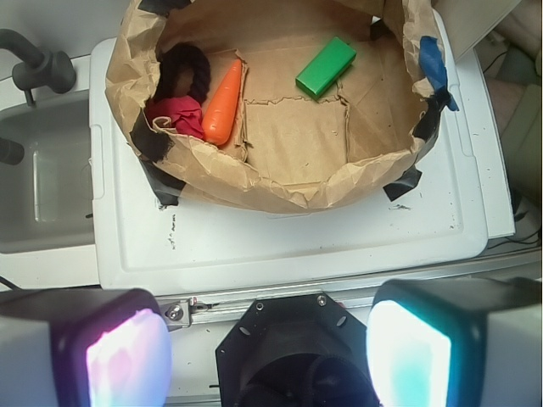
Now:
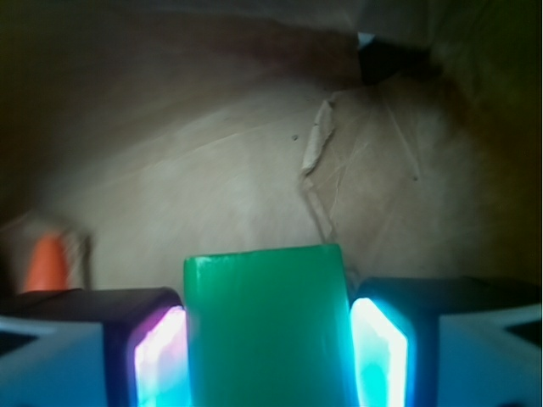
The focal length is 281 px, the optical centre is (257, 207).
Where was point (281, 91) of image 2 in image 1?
[336, 34]
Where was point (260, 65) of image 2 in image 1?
[331, 22]
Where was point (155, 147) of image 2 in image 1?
[282, 43]
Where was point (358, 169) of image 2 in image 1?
[360, 70]
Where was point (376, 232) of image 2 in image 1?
[360, 94]
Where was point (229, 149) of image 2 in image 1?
[311, 50]
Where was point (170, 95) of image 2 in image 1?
[295, 24]
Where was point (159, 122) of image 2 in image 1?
[287, 33]
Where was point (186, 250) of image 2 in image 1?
[285, 82]
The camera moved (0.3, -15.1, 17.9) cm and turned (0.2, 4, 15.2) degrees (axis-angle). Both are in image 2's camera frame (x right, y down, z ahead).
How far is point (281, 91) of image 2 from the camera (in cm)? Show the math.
Same point in image 1: (336, 34)
Lens distortion: too large to triangulate
Depth by eye ≈ 12.2 cm
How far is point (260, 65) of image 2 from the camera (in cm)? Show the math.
Same point in image 1: (331, 22)
Lens distortion: too large to triangulate
Depth by eye ≈ 11.7 cm
